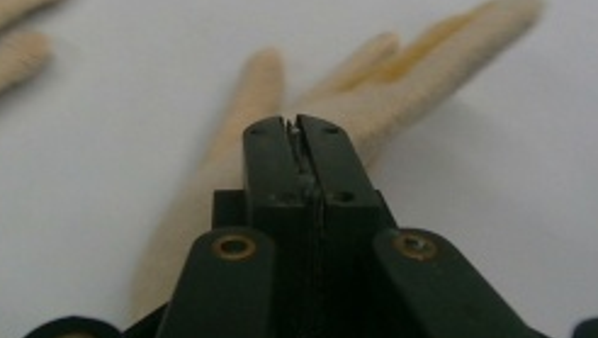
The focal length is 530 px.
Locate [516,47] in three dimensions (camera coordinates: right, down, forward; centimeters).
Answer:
(9.0, -5.1, 22.7)

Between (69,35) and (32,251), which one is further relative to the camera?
(69,35)

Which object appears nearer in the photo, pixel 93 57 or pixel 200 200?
pixel 200 200

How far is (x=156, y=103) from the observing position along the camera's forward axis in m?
0.20

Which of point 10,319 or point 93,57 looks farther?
point 93,57

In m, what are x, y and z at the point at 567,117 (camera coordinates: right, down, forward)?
(0.104, -0.020, 0.215)

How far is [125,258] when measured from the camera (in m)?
0.17

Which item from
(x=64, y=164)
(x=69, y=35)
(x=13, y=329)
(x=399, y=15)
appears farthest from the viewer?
(x=399, y=15)

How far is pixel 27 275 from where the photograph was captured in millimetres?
168

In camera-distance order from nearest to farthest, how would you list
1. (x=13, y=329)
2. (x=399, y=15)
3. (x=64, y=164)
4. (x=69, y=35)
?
(x=13, y=329), (x=64, y=164), (x=69, y=35), (x=399, y=15)

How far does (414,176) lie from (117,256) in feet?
0.36

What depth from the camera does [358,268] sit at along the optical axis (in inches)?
3.20

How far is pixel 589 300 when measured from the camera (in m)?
0.19

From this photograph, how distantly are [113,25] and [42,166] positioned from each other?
0.221 ft

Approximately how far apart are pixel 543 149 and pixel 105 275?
165 millimetres

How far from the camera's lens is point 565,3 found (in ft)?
0.79

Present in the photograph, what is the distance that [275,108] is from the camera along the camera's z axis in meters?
0.20

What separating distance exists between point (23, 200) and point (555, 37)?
0.22m

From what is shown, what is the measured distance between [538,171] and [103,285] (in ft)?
0.53

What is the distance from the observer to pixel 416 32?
22.6 cm

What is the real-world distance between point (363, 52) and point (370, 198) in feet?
0.45

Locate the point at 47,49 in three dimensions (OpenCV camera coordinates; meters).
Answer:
(-0.099, -0.047, 0.196)

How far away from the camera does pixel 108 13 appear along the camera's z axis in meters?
0.21
